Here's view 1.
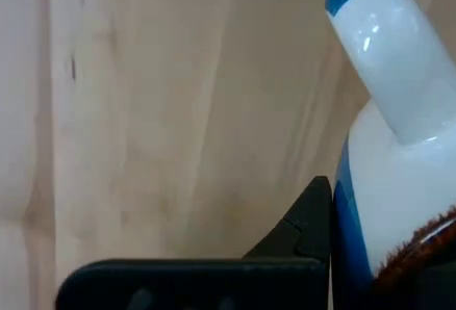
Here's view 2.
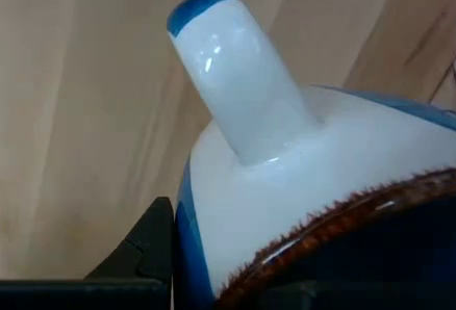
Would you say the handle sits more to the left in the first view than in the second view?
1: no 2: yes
1
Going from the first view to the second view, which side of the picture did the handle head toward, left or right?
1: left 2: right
1
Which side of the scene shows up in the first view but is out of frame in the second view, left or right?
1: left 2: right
1
